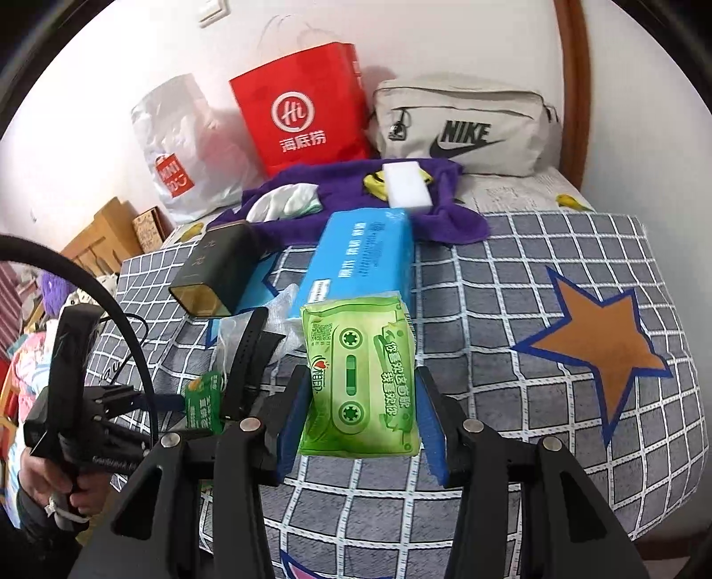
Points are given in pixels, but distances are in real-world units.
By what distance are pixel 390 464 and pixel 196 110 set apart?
0.621 metres

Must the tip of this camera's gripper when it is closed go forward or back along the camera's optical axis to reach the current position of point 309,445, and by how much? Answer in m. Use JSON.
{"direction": "back", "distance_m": 0.029}

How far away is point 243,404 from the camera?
0.725 ft

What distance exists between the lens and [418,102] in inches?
14.81

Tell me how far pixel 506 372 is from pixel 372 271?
0.443ft

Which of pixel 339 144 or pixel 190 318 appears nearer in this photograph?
pixel 190 318

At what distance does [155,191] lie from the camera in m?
0.688

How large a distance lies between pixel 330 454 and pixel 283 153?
1.793 feet

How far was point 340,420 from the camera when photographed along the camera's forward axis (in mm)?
101

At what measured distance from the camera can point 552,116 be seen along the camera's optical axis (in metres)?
0.398

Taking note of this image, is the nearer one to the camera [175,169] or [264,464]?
[264,464]

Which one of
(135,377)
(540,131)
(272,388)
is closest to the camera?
(272,388)

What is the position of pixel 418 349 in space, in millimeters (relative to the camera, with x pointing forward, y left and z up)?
(229, -49, -40)

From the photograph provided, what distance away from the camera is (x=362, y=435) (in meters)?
0.098

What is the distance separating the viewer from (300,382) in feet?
0.329

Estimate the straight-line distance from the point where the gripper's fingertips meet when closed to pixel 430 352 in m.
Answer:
0.109

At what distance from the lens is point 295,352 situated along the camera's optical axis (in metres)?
0.246

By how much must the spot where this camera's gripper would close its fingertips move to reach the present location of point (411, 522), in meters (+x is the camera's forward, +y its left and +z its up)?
(0.002, -0.031, -0.104)

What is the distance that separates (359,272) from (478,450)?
0.174 m

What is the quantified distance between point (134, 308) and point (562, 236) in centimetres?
67.7

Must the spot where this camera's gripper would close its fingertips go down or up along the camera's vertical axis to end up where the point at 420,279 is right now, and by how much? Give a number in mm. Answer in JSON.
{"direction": "up", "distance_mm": 61}

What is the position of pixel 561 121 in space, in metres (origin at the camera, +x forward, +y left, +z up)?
(0.422, -0.490, 0.445)

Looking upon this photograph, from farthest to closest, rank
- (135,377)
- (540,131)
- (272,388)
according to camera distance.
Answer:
(540,131), (135,377), (272,388)

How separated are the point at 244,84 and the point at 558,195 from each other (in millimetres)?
610

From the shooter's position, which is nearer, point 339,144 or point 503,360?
point 503,360

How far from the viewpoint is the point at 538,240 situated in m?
0.280

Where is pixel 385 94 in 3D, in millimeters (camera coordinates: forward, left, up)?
(394, -42, 381)
